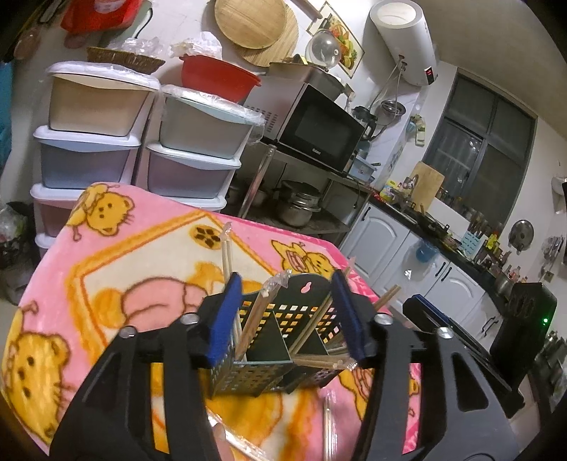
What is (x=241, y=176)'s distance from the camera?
1.193 m

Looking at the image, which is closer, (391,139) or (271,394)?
(271,394)

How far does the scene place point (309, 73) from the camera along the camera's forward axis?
0.695 metres

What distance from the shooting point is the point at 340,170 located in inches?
38.81

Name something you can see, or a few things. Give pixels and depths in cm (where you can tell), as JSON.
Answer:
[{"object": "pink bear blanket", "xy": [117, 270], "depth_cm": 27.5}, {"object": "dark green perforated utensil holder", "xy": [284, 326]}]

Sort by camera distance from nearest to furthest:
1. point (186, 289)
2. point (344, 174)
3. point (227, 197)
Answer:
point (186, 289) → point (227, 197) → point (344, 174)

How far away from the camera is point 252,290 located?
0.402 m

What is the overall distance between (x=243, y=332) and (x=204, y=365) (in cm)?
7.5

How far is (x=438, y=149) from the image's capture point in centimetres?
182.4

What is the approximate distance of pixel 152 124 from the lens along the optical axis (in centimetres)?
49.2

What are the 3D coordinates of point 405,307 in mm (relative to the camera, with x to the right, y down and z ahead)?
(106, 70, 157)

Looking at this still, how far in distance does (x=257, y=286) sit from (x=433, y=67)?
2163mm

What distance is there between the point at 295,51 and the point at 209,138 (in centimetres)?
80.1

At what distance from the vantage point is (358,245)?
173.1 centimetres

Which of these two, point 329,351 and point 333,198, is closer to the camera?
point 329,351

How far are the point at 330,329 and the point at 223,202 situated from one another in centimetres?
63.4

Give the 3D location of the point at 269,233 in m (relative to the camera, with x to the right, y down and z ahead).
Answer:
(-0.040, 0.020, 0.650)

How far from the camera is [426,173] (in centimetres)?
175.1
